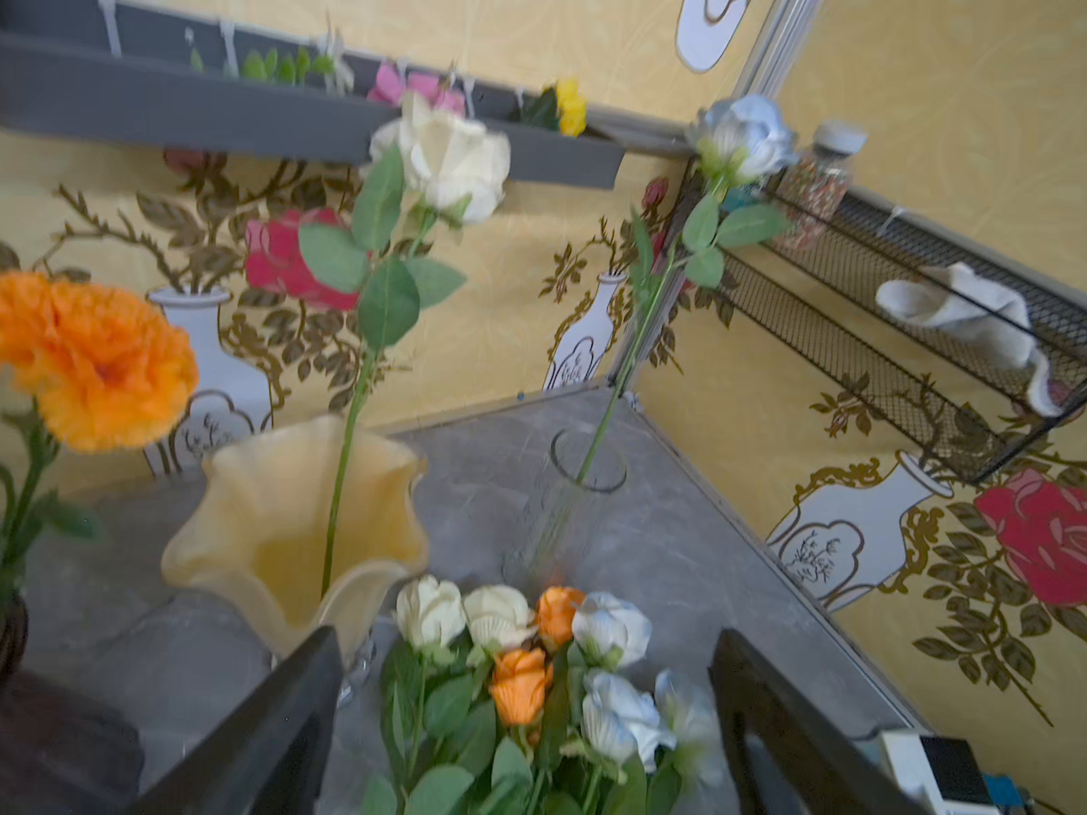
In the camera image, which way does the gripper travel when it goes straight from the cream rose at (454,157) over to the cream ruffled vase: right or left?
=> Left
Does the orange flower at (522,680) miss out on being the more distant of it and the cream rose at (454,157) from the lens?
=> No
If you pan a magnifier upward starting at the photo's bottom edge, which of the cream ruffled vase or the cream rose at (454,157) does it pass over first?
=> The cream ruffled vase
Ranking the objects by how close they appear to the image's bottom edge, closest first, does the orange flower at (522,680) rank above the cream ruffled vase?
=> Yes
Suppose the lens is sharp at the distance of the cream rose at (454,157). Is the orange flower at (522,680) blurry from being behind the focus or in front of the focus?
=> Behind the focus
Which direction, right or left, would a camera pan that heads toward the cream ruffled vase?
=> Left
